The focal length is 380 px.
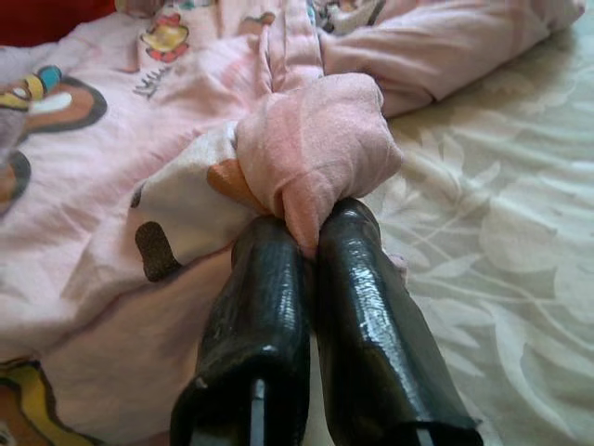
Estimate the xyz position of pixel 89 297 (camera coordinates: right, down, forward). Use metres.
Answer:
(-0.073, 0.028, 0.131)

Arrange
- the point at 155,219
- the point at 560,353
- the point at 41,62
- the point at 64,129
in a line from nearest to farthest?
the point at 155,219
the point at 560,353
the point at 64,129
the point at 41,62

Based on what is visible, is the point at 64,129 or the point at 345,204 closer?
the point at 345,204

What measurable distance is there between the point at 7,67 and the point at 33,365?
16.34 inches

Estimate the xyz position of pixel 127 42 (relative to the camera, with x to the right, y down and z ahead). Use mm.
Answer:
(-243, -259, 538)

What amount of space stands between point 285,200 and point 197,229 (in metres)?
0.04

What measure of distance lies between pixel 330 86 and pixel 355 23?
0.32 meters

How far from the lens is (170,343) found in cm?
12.7

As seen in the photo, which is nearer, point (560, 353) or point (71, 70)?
point (560, 353)

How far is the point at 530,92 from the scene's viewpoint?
12.14 inches

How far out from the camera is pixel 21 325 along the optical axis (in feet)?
0.48

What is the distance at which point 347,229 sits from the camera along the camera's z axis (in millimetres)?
75

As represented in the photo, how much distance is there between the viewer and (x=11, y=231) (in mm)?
210

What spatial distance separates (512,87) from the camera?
31.6 centimetres

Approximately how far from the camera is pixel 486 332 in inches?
7.46

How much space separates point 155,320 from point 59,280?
9.0 cm

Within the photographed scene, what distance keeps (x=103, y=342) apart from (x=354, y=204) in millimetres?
107

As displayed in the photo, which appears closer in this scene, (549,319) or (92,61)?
(549,319)

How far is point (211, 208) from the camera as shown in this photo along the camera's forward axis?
4.24 inches

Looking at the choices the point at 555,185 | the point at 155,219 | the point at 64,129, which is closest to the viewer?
the point at 155,219

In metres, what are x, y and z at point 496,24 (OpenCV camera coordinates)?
(0.167, -0.162, 0.305)

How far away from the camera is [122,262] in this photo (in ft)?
0.41

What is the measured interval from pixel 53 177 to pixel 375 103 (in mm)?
224
